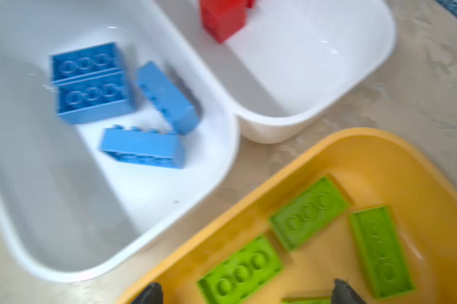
Between the blue lego at <162, 93> and the green lego at <381, 255>, which has the smaller pixel column number, counting from the image's left edge: the green lego at <381, 255> or the blue lego at <162, 93>?
Answer:
the blue lego
Drawing a vertical divider line midway between the green lego at <381, 255> and the blue lego at <162, 93>, which side of it is the green lego at <381, 255> on, left or right?
Answer:
right
Once the picture is rotated 180 degrees, which would have the smaller top-origin y pixel value, the blue lego at <162, 93> or the green lego at <381, 255>?
Answer:
the green lego
